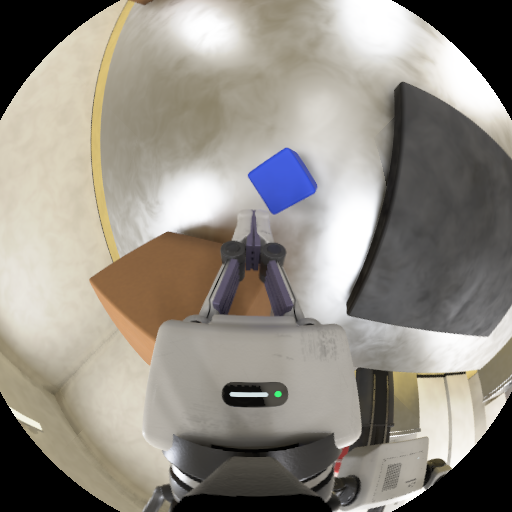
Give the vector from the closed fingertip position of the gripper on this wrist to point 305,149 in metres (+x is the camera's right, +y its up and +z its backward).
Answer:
(0.058, 0.101, -0.031)

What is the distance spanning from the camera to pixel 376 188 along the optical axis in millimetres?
154

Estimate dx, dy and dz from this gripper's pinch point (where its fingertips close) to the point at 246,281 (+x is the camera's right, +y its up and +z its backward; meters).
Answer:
(-0.008, -0.047, -0.056)

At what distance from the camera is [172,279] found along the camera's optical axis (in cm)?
18.5

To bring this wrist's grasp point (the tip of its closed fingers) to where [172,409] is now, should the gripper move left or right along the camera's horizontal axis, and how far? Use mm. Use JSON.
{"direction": "left", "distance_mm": 22}

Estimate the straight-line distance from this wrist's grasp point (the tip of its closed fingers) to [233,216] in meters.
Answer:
0.117

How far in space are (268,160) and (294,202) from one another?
0.046m

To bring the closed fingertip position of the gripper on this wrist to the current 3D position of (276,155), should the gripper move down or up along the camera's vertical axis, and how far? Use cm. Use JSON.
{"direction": "up", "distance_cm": 7.1}

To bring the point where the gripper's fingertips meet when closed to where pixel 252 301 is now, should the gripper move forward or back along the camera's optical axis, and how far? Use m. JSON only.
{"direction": "forward", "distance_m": 0.033}

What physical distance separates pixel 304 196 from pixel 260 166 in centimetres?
4.9

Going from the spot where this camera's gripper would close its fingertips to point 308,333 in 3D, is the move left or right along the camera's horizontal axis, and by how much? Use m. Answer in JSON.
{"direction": "right", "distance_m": 0.020}

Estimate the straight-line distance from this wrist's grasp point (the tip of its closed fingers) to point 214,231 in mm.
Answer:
147

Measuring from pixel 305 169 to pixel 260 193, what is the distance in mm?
51

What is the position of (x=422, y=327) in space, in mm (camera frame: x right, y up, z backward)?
(259, -111, -166)

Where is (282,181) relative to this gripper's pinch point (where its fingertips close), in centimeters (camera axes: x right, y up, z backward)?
(2.6, 4.9, -1.2)

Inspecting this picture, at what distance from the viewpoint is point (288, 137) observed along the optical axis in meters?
0.165

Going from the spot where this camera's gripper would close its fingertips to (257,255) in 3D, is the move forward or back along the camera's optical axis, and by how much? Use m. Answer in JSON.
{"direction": "back", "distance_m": 0.024}

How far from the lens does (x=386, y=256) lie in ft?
0.511

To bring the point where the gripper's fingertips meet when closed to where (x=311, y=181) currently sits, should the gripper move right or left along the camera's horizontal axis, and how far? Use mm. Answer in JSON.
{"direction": "right", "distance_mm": 53}

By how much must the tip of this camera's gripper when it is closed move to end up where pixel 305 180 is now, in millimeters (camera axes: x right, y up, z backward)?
(46, 47, -4)
